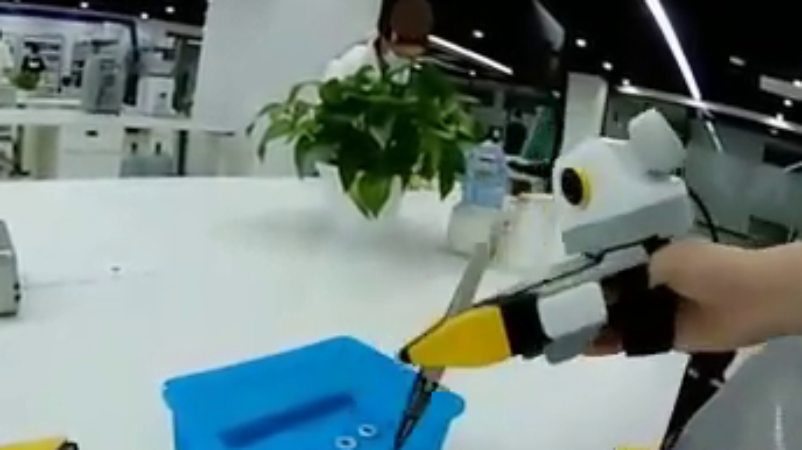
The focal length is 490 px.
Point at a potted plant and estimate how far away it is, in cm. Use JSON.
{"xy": [395, 131], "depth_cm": 78.3}
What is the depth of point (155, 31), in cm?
510.1
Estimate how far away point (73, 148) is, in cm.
235.8
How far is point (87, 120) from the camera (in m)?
2.38
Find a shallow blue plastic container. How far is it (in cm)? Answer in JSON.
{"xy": [259, 423], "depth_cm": 32.5}
